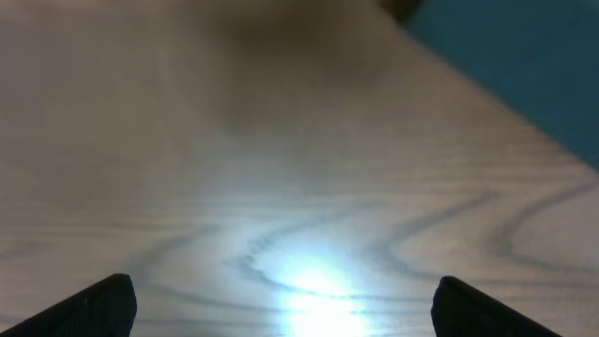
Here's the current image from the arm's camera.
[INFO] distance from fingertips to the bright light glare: 201 mm.
